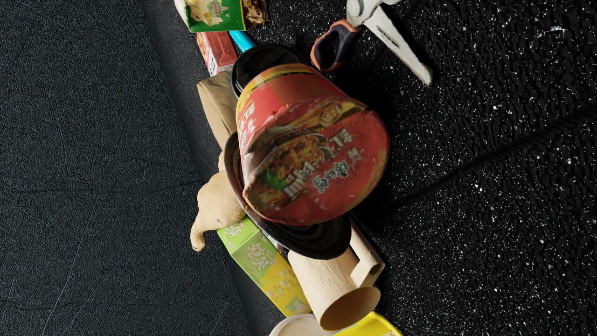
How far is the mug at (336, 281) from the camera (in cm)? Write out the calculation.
Edges: (291, 250), (333, 331)
Actual size ≈ 11.3 cm
Size in pixels = √((333 - 291)² + (331 - 250)²) = 91 px
Focal length ≈ 430 px
Depth = focal length × actual size / size in pixels = 430 × 11.3 / 91 = 53.4 cm
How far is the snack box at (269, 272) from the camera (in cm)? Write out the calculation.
Edges: (230, 226), (307, 313)
Actual size ≈ 22.7 cm
Size in pixels = √((307 - 230)² + (313 - 226)²) = 116 px
Depth = focal length × actual size / size in pixels = 430 × 22.7 / 116 = 84.1 cm
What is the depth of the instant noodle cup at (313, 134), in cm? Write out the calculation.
Edges: (304, 63), (304, 225)
Actual size ≈ 15.6 cm
Size in pixels = 225 - 63 = 162 px
Depth = focal length × actual size / size in pixels = 430 × 15.6 / 162 = 41.4 cm
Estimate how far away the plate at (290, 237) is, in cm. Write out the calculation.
Edges: (224, 153), (349, 246)
Actual size ≈ 17.3 cm
Size in pixels = √((349 - 224)² + (246 - 153)²) = 156 px
Depth = focal length × actual size / size in pixels = 430 × 17.3 / 156 = 47.7 cm
